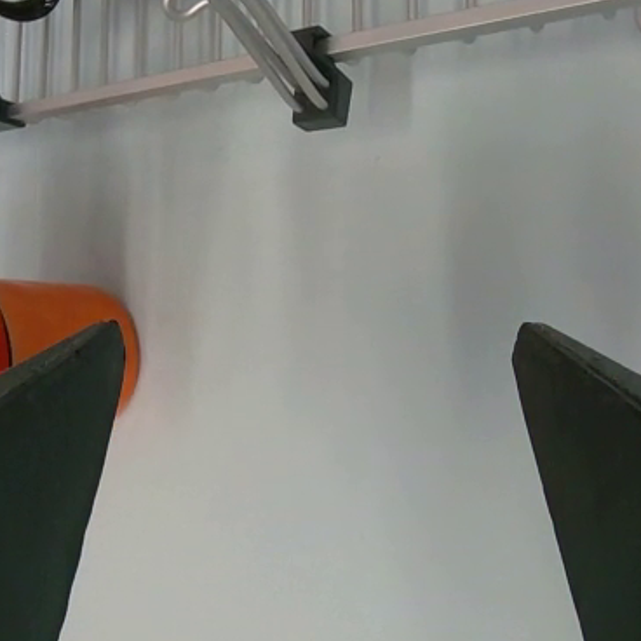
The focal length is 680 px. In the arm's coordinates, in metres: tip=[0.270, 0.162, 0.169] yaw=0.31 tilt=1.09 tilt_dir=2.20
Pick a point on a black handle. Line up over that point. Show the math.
Black handle: at (26, 11)
Spot straight below the gripper: (512, 336)
Offset right in the image ≈ -0.217 m
Offset up in the image ≈ 0.163 m
Image right, in the arm's axes = (cos(yaw), sin(yaw)) = (cos(0.31), sin(0.31)) = (0.952, 0.305)
Image up, in the arm's axes = (-sin(yaw), cos(yaw)) = (-0.305, 0.952)
Move = offset right * image right + offset up * image up = -0.217 * (0.952, 0.305) + 0.163 * (-0.305, 0.952) = (-0.256, 0.089) m
Target = tip + move = (0.270, 0.162) + (-0.256, 0.089) = (0.014, 0.251) m
Length of the move = sqrt((-0.256)^2 + 0.089^2) = 0.271 m
Lined up before the move (within 0.02 m)? 0.271 >= 0.02, so no
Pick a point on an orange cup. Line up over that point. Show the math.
Orange cup: at (4, 317)
Spot straight below the gripper: (512, 336)
Offset right in the image ≈ -0.210 m
Offset up in the image ≈ 0.009 m
Image right, in the arm's axes = (cos(yaw), sin(yaw)) = (cos(0.31), sin(0.31)) = (0.952, 0.305)
Image up, in the arm's axes = (-sin(yaw), cos(yaw)) = (-0.305, 0.952)
Move = offset right * image right + offset up * image up = -0.210 * (0.952, 0.305) + 0.009 * (-0.305, 0.952) = (-0.203, -0.055) m
Target = tip + move = (0.270, 0.162) + (-0.203, -0.055) = (0.067, 0.107) m
Length of the move = sqrt((-0.203)^2 + (-0.055)^2) = 0.210 m
Lined up before the move (within 0.02 m)? 0.210 >= 0.02, so no
